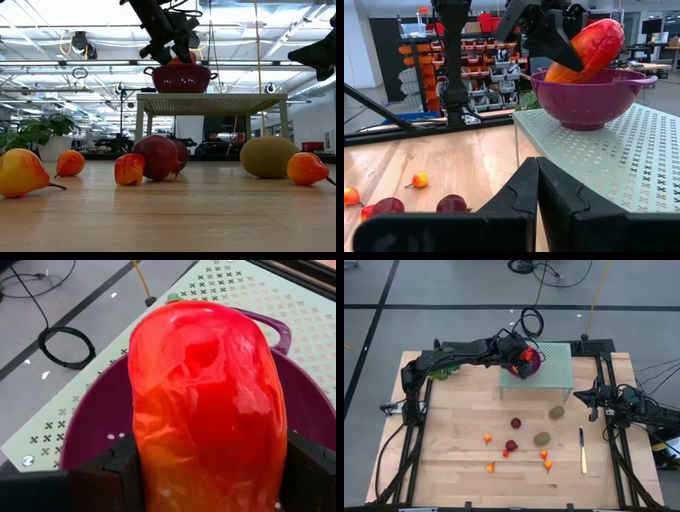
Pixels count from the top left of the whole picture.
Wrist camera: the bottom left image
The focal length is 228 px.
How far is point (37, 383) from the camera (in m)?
1.37
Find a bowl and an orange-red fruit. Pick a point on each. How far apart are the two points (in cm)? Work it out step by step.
Bowl: at (316, 409), depth: about 13.3 cm
Orange-red fruit: at (207, 401), depth: about 6.5 cm
Difference in the image plane: about 7.1 cm
Depth difference = 13.3 - 6.5 = 6.8 cm
Distance = sqrt(difference in the image plane^2 + depth difference^2) = sqrt(7.1^2 + 6.8^2) = 9.8 cm
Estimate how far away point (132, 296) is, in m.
1.62
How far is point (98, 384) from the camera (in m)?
0.14
